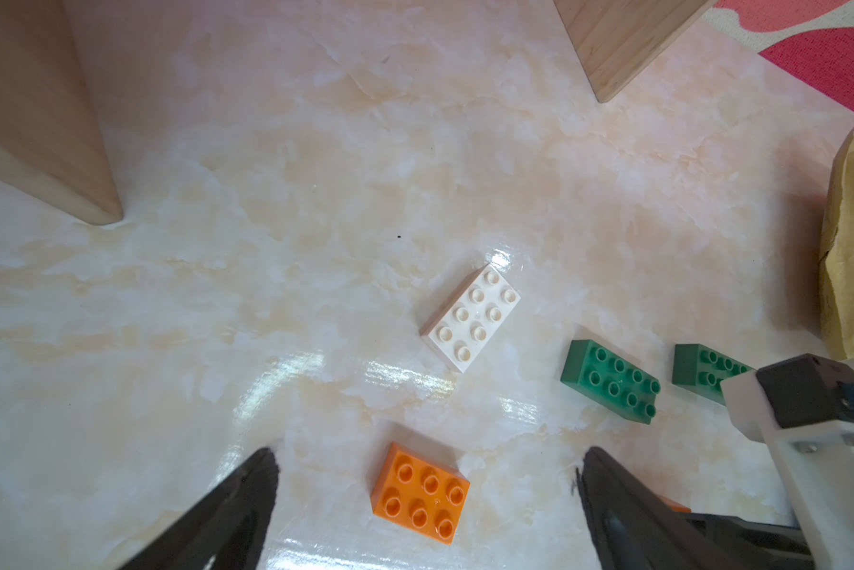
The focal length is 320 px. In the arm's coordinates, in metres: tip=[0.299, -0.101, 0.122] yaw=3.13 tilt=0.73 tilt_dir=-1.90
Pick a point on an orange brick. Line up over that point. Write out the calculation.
Orange brick: pixel (420, 492)
Going straight down, the gripper lands at: (384, 407)
Gap right in the picture ≈ 0.019 m
Gap up in the picture ≈ -0.041 m
Picture right, in the arm's axes = (cos(yaw), sin(yaw)) = (cos(3.13), sin(3.13)) = (-1.000, 0.012)
Picture up, in the arm's axes = (-sin(yaw), cos(yaw)) = (-0.012, -1.000)
Move = gap right · picture right + gap up · picture up = 0.019 · (-1.000, 0.012) + (-0.041) · (-0.012, -1.000) = (-0.019, 0.041) m
New position = tip + move = (0.299, -0.101) + (-0.019, 0.041) = (0.280, -0.060) m
Distance to move = √((-0.019)² + 0.041²) = 0.045 m
Lined up to begin with (within 0.02 m)? 0.045 ≥ 0.02, so no
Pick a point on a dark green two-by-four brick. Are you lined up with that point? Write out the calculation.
Dark green two-by-four brick: pixel (598, 373)
Going straight down, the gripper lands at: (384, 407)
Gap right in the picture ≈ 0.142 m
Gap up in the picture ≈ 0.019 m
Picture right, in the arm's axes = (cos(yaw), sin(yaw)) = (cos(3.13), sin(3.13)) = (-1.000, 0.012)
Picture up, in the arm's axes = (-sin(yaw), cos(yaw)) = (-0.012, -1.000)
Move = gap right · picture right + gap up · picture up = 0.142 · (-1.000, 0.012) + 0.019 · (-0.012, -1.000) = (-0.142, -0.017) m
New position = tip + move = (0.299, -0.101) + (-0.142, -0.017) = (0.157, -0.118) m
Distance to move = √((-0.142)² + (-0.017)²) = 0.143 m
Lined up (within 0.02 m)? 0.143 ≥ 0.02, so no
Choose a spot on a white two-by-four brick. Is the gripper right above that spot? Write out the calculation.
White two-by-four brick: pixel (461, 327)
Going straight down, the gripper lands at: (384, 407)
Gap right in the picture ≈ 0.045 m
Gap up in the picture ≈ 0.046 m
Picture right, in the arm's axes = (cos(yaw), sin(yaw)) = (cos(3.13), sin(3.13)) = (-1.000, 0.012)
Picture up, in the arm's axes = (-sin(yaw), cos(yaw)) = (-0.012, -1.000)
Move = gap right · picture right + gap up · picture up = 0.045 · (-1.000, 0.012) + 0.046 · (-0.012, -1.000) = (-0.046, -0.045) m
New position = tip + move = (0.299, -0.101) + (-0.046, -0.045) = (0.253, -0.146) m
Distance to move = √((-0.046)² + (-0.045)²) = 0.064 m
Lined up (within 0.02 m)? 0.064 ≥ 0.02, so no
